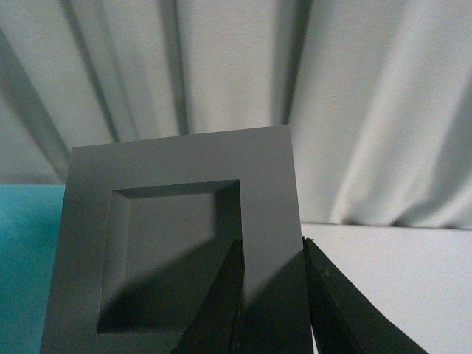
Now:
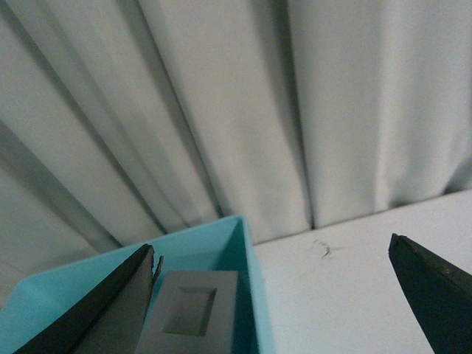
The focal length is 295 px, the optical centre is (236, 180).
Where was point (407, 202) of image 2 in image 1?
[358, 223]
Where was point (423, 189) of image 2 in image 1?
[376, 215]
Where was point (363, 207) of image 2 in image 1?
[318, 216]
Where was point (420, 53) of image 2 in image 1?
[412, 97]
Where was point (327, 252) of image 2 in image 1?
hidden
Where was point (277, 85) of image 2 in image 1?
[278, 82]
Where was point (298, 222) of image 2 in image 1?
hidden
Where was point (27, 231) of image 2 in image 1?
out of view
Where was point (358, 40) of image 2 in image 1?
[361, 68]
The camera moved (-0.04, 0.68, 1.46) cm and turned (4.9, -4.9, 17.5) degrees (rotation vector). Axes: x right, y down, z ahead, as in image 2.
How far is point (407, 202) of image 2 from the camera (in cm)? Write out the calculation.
Match in image 1: (358, 223)
Lens distortion: small
Corrected for the turn = (358, 223) rotated by (-4.9, 4.9, -17.5) degrees = (402, 206)
Disparity in x = 402 - 407 = -5 px, too small to triangulate
Depth ≈ 42.6 cm
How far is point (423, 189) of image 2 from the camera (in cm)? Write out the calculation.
Match in image 1: (376, 215)
Lens distortion: small
Corrected for the turn = (376, 215) rotated by (-4.9, 4.9, -17.5) degrees = (418, 192)
Disparity in x = 418 - 423 = -5 px, too small to triangulate
Depth ≈ 40.9 cm
